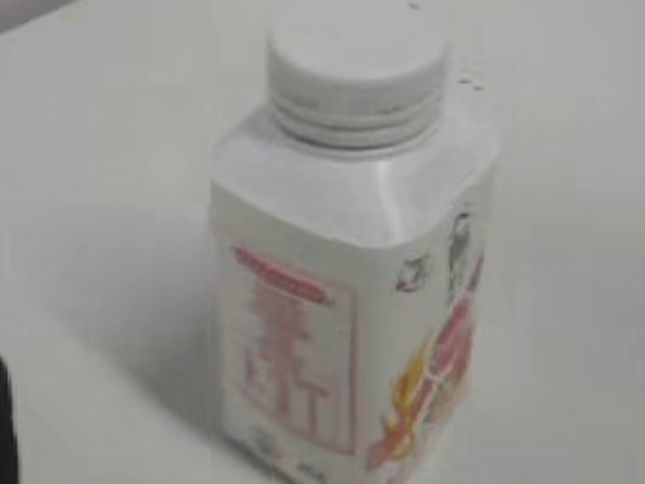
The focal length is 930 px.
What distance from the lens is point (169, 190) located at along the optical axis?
314mm

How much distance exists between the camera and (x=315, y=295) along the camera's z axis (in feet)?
0.66

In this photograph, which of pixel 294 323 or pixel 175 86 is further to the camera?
pixel 175 86

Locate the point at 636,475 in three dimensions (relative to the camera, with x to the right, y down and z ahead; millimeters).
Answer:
(77, 57, 237)

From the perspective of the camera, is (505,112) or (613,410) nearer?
(613,410)

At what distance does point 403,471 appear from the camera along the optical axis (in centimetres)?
23.2

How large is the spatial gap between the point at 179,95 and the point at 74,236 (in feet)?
0.27

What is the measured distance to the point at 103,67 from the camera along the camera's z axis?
36.7cm

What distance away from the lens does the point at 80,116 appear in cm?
34.3

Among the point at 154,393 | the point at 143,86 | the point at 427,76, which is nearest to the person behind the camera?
the point at 427,76

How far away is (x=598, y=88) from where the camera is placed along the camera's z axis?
0.36 metres

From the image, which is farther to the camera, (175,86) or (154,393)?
(175,86)

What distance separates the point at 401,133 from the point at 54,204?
0.515 feet

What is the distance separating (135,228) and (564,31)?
0.677ft

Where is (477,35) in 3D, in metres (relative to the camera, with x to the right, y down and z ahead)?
(0.065, -0.087, 0.387)

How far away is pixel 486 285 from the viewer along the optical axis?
0.28 meters

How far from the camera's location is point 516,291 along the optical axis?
0.919 feet

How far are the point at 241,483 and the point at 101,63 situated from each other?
0.20m

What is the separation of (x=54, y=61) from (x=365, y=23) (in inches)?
8.26

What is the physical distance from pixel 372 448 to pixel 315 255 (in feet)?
0.17

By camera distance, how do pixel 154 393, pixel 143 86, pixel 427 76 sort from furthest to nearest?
pixel 143 86 → pixel 154 393 → pixel 427 76

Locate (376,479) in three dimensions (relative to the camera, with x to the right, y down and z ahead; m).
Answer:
(0.012, 0.054, 0.221)

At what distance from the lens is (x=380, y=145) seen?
190 mm
